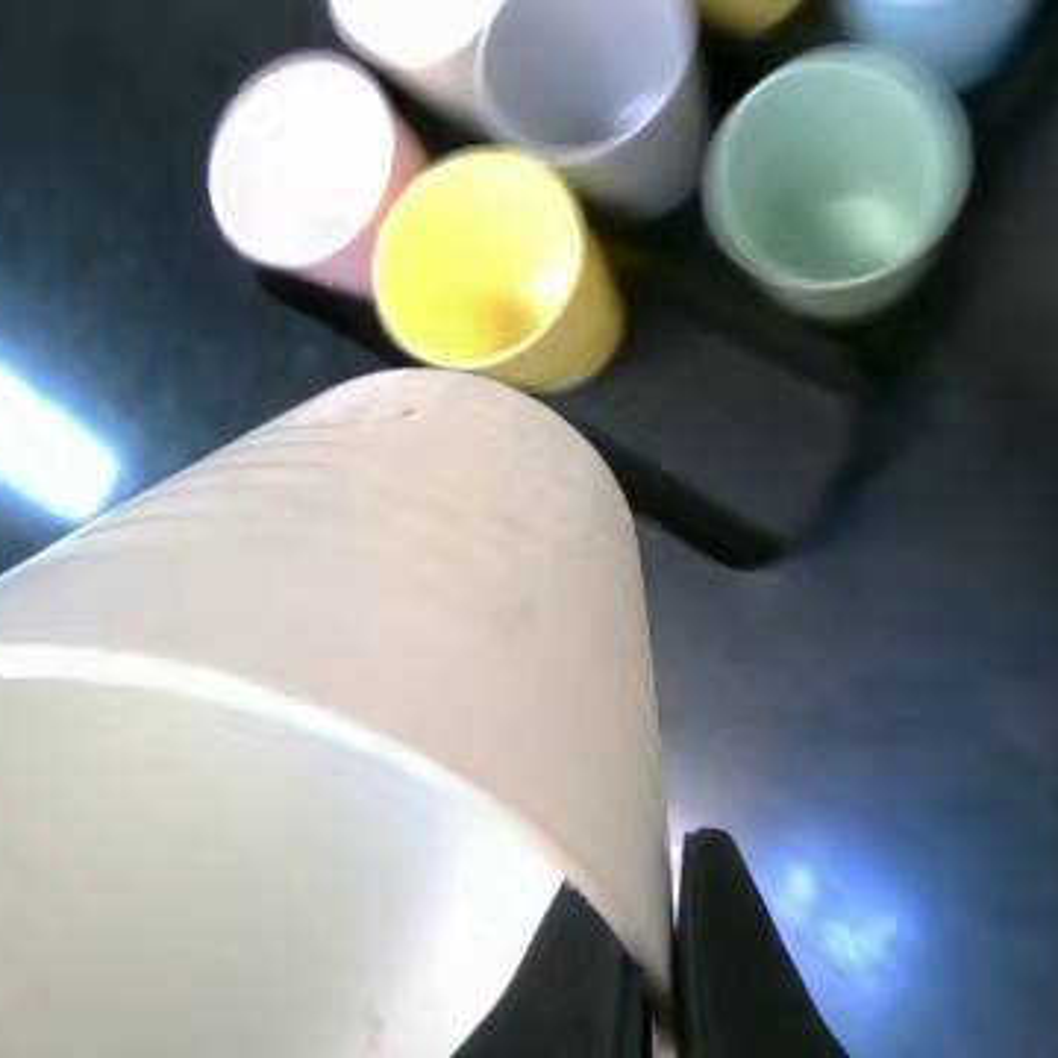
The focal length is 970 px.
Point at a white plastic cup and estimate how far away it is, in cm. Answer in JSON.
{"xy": [592, 86], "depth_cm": 33.4}
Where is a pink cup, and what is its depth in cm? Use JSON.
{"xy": [318, 157], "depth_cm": 34.4}
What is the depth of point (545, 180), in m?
0.312
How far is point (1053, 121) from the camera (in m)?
0.357
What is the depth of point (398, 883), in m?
0.112
